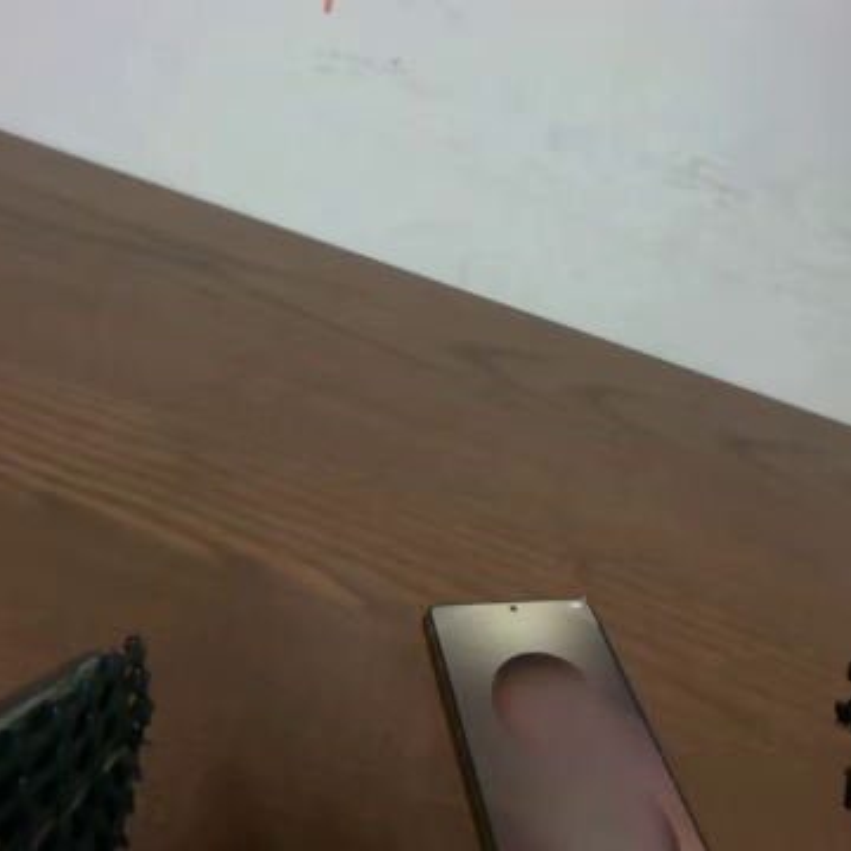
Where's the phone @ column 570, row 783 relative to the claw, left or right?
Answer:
Confirmed: right.
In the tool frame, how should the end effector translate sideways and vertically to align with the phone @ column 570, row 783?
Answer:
Move the gripper 1.9 cm to the right and 15.6 cm down.
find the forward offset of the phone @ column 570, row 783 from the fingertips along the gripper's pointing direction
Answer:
Something like 11.4 cm.
